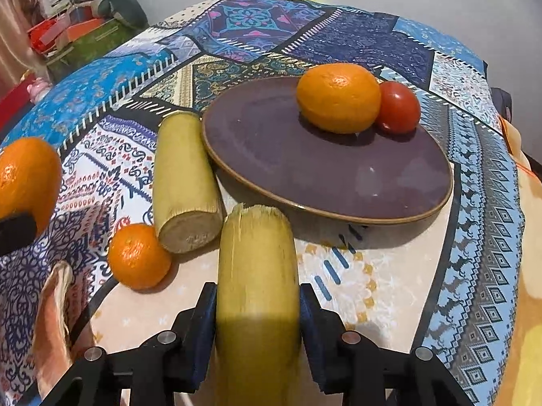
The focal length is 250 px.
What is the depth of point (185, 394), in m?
0.10
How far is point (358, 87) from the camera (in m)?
0.14
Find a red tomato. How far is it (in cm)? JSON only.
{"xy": [399, 115], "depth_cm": 15.8}
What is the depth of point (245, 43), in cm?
28.6
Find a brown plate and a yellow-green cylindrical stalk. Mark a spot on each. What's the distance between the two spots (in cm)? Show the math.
Brown plate: at (367, 177), depth ≈ 15.1 cm
Yellow-green cylindrical stalk: at (258, 286), depth ≈ 9.7 cm
Difference across the image ≈ 9.4 cm
Depth difference = 15.1 - 9.7 = 5.4 cm
Distance = sqrt(difference across the image^2 + depth difference^2) = sqrt(9.4^2 + 5.4^2) = 10.8 cm
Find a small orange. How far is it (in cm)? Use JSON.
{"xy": [338, 97], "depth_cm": 14.5}
